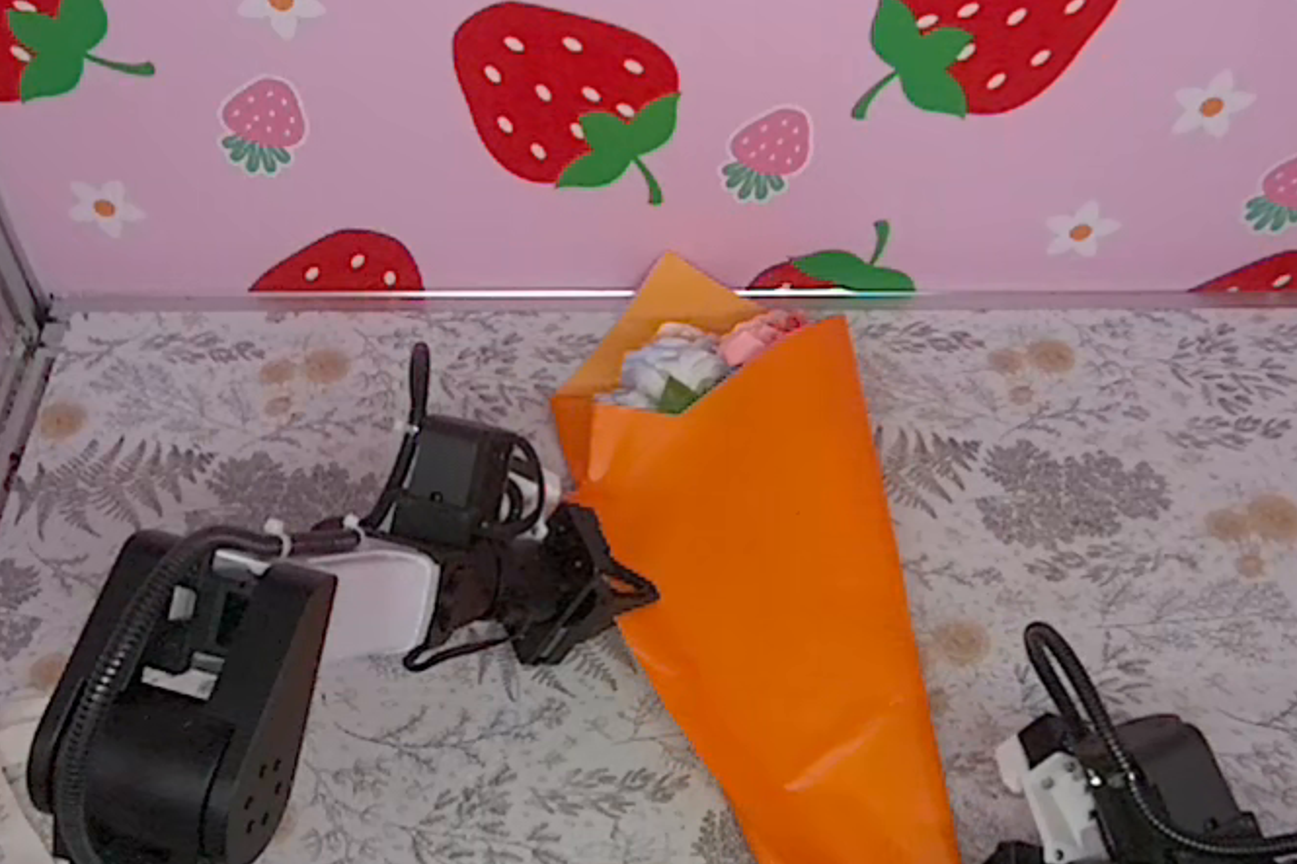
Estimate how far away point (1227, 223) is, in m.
1.22
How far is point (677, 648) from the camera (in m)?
0.99
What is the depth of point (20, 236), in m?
1.22
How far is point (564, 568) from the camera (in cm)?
94.3
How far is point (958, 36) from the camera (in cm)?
108.7
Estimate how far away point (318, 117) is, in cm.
113.8
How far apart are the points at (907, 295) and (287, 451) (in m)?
0.56
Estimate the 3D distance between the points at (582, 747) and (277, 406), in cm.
40.1
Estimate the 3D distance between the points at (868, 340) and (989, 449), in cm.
14.4
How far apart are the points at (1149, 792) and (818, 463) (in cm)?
42.5
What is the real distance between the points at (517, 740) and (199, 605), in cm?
39.0
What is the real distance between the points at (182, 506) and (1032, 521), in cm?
65.9
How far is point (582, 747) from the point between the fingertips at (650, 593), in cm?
12.2
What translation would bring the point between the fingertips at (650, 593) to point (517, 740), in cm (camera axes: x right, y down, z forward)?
-9.2, 9.6, -4.6
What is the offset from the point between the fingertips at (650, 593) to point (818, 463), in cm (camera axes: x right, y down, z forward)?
12.9, -9.3, 5.9
